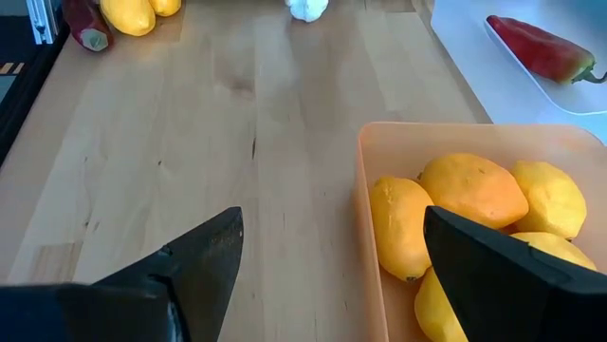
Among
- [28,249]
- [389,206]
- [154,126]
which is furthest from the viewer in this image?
[154,126]

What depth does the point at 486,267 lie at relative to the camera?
0.074 metres

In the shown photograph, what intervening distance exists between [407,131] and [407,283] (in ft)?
0.382

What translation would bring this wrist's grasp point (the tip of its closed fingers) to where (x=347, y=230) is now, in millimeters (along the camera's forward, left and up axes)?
(150, -26, -31)

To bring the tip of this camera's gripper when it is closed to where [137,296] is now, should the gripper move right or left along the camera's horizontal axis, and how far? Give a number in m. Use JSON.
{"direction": "left", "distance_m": 0.038}

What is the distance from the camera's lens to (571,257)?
0.197m

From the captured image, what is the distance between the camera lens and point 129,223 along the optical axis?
0.841ft

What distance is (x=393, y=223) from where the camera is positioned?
8.45 inches

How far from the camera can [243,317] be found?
0.220 metres

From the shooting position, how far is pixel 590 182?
0.238 meters

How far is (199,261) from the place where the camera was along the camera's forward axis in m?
0.072

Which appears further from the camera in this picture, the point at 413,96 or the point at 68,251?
the point at 413,96

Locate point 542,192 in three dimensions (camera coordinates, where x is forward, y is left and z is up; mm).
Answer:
(231, -181, -16)

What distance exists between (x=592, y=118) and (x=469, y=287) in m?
0.273

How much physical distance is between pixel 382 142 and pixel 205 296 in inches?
7.91

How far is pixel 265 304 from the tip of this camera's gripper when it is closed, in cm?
14.6

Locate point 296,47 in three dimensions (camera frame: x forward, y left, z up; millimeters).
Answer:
(398, 9, 160)

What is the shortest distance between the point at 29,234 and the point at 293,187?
0.220m

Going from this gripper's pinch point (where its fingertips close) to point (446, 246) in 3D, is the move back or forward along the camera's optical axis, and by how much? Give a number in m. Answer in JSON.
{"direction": "back", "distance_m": 0.018}

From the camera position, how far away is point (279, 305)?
225mm

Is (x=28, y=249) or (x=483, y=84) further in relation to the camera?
(x=483, y=84)

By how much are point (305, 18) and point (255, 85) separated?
0.142 metres

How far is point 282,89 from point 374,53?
136 millimetres

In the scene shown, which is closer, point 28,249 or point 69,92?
point 28,249

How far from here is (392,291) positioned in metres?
0.230

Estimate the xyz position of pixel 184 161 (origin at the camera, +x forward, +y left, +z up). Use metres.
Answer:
(0.293, 0.113, 0.009)

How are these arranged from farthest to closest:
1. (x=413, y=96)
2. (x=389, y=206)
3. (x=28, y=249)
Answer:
1. (x=413, y=96)
2. (x=28, y=249)
3. (x=389, y=206)
